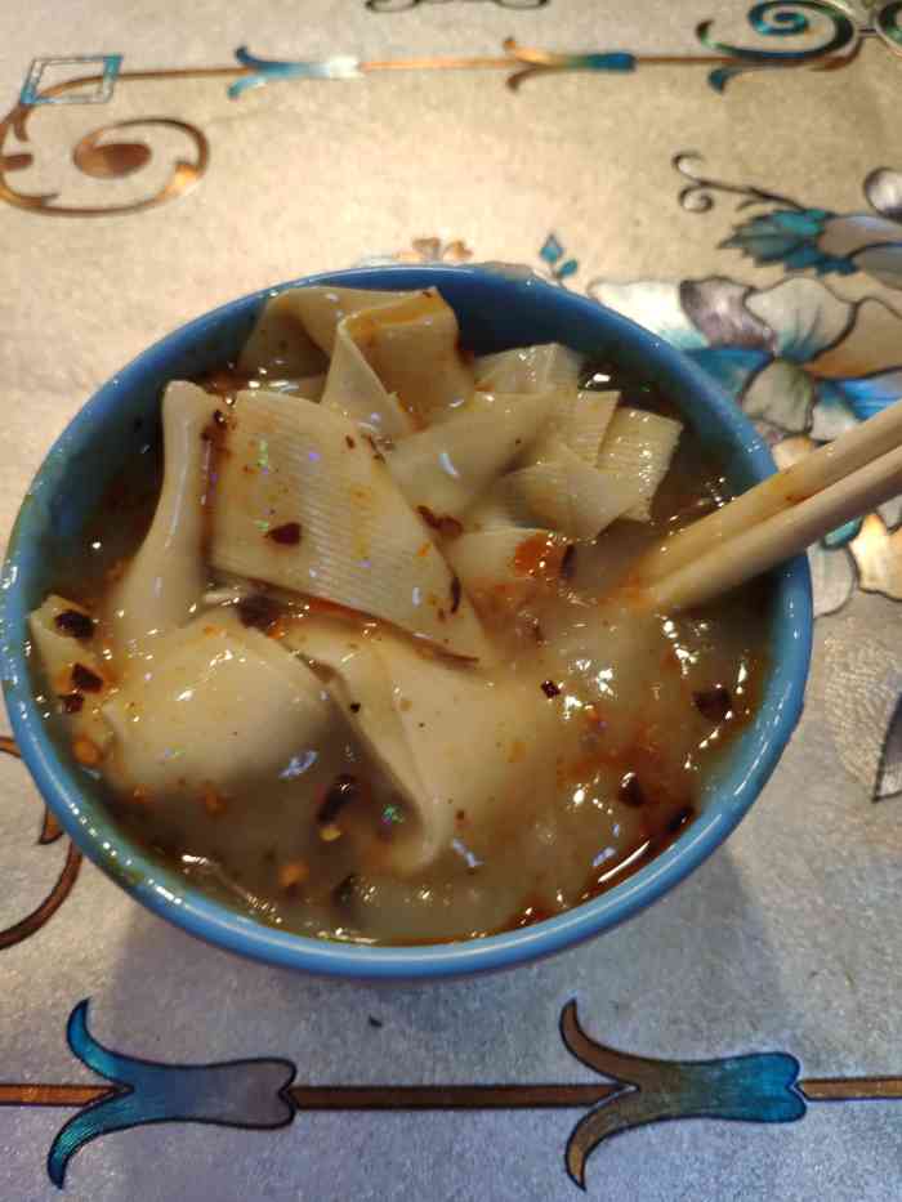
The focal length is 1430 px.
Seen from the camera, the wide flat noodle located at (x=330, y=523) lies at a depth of 21.6 cm.
